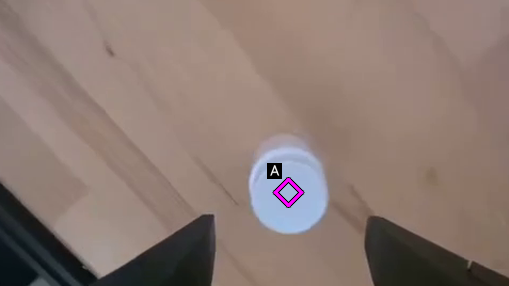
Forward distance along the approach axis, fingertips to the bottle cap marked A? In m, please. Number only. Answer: 0.051
